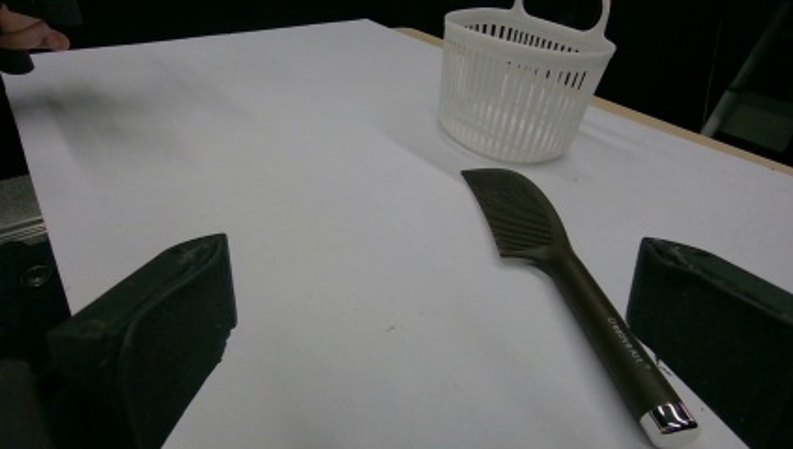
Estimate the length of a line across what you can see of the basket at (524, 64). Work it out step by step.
True span ≈ 12.3 cm
Edges: (442, 81), (599, 81)
Apparent span = 599 − 442 = 157 px
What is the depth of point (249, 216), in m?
0.265
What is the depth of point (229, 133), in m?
0.350
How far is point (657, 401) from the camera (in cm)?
16.3
